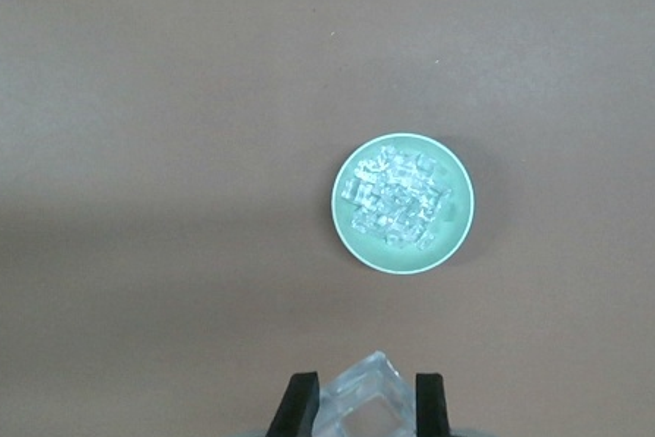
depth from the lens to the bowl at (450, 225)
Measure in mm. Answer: 568 millimeters from the camera.
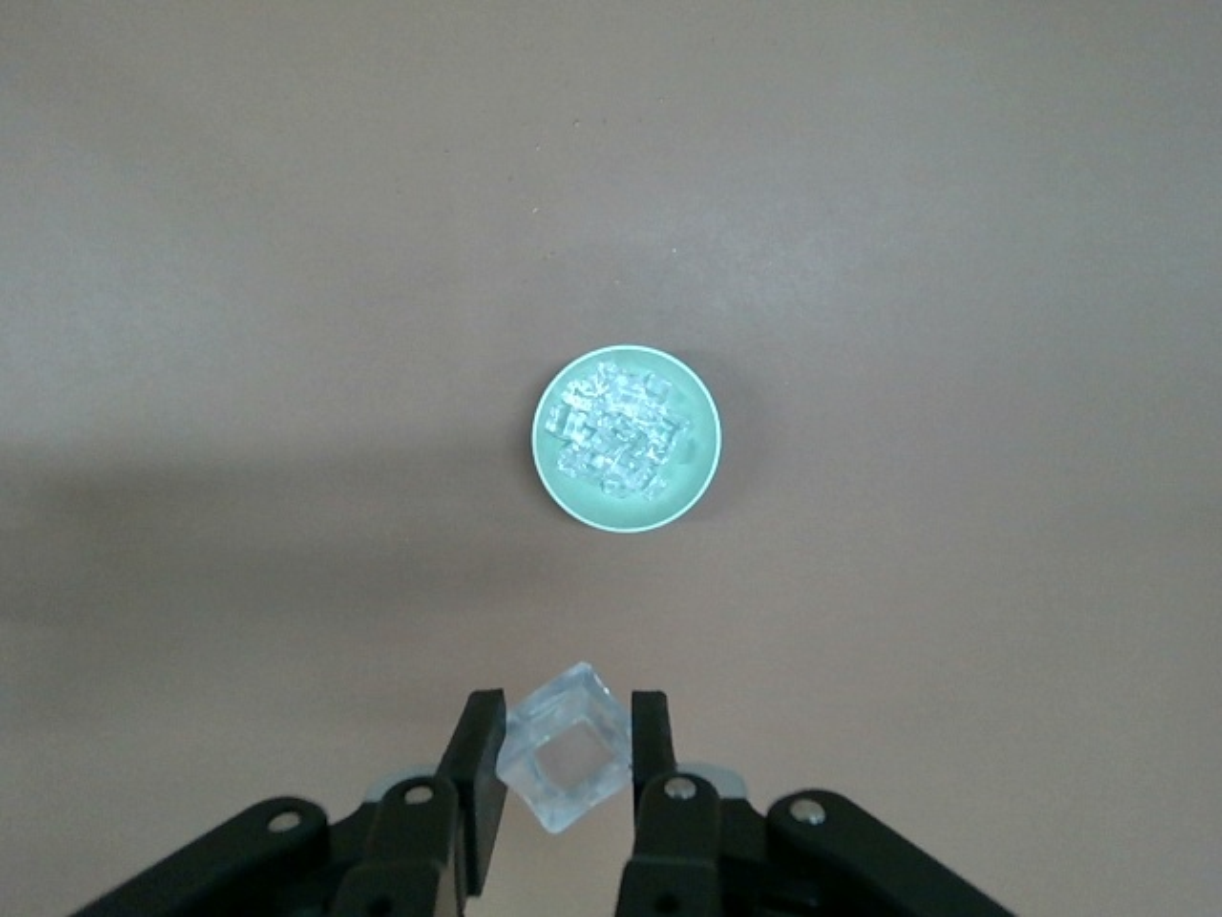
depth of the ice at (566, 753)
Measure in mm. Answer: 161 millimeters from the camera.
